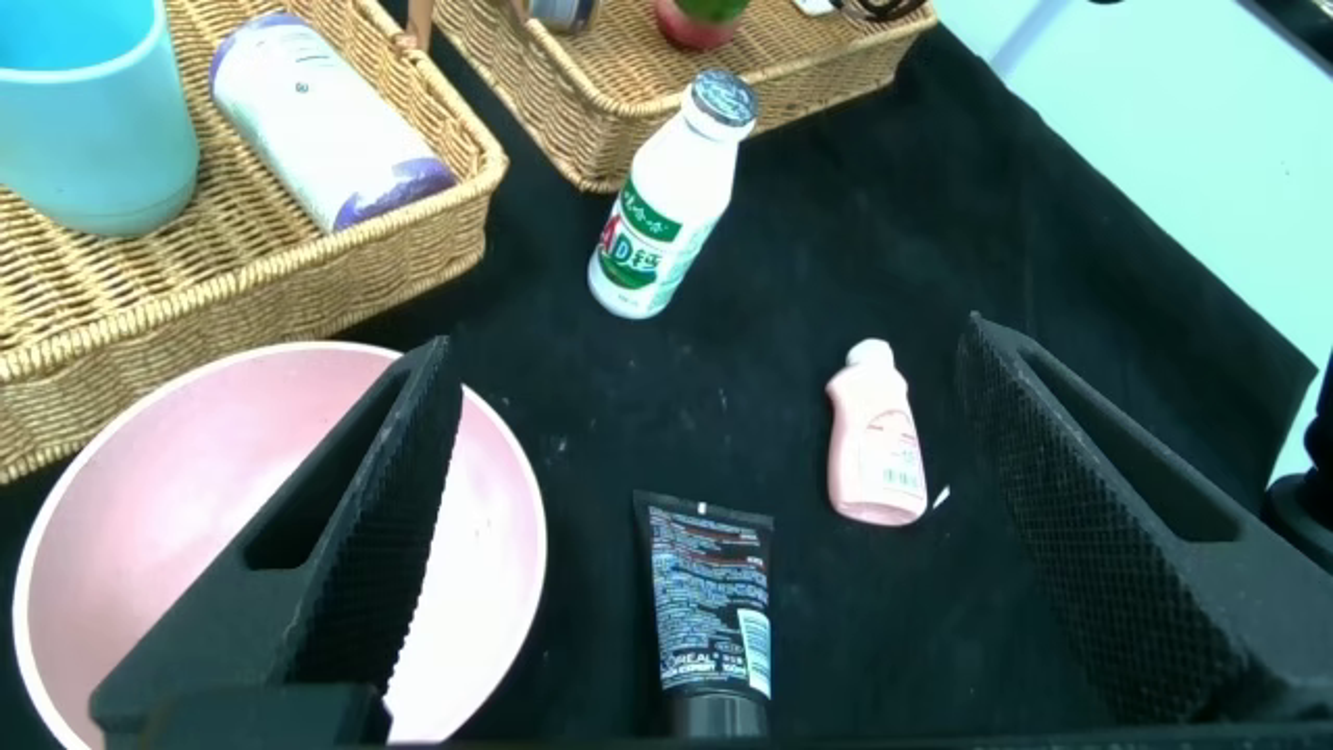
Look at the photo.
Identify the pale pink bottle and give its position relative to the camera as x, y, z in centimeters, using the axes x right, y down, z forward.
[11.9, 5.5, 35.8]
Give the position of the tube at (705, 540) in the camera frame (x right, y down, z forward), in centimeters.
[2.5, 8.0, 32.3]
